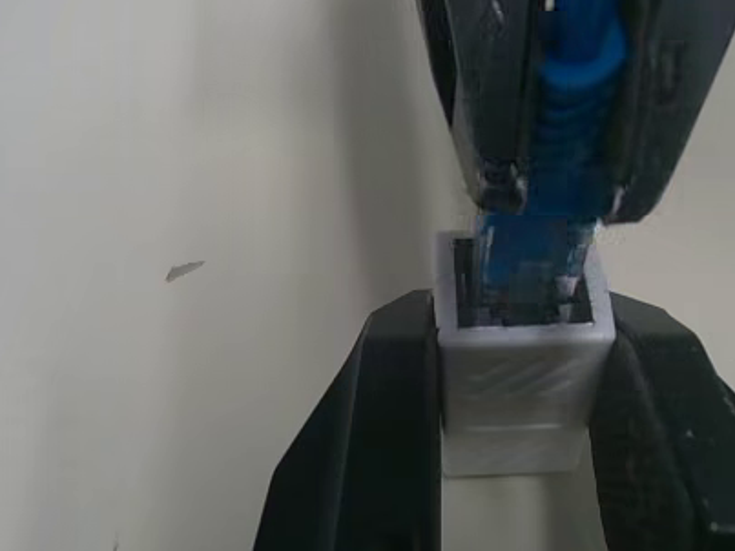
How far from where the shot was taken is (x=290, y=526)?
2.49 inches

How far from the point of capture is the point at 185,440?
109 mm

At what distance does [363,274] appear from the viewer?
0.119 m

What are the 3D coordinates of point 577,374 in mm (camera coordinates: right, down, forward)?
(24, 12, 82)

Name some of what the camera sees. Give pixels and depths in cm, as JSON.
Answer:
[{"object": "white coupler", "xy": [524, 363], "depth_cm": 8.1}]

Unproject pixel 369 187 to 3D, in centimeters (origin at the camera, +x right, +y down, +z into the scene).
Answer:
(0.0, -1.6, 12.9)

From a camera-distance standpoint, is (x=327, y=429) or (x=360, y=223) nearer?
(x=327, y=429)

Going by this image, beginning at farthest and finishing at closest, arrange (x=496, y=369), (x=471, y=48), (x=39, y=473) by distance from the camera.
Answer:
(x=39, y=473) > (x=496, y=369) > (x=471, y=48)

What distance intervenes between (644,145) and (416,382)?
0.032 m

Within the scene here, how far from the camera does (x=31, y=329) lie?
122 mm

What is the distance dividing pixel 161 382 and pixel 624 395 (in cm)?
7.1

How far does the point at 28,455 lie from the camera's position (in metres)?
0.111

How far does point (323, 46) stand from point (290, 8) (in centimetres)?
1.4

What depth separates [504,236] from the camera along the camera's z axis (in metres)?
0.071

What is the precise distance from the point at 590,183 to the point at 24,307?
9.9cm

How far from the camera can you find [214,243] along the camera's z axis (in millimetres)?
126

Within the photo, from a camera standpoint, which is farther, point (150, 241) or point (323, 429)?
point (150, 241)

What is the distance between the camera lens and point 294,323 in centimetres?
11.6
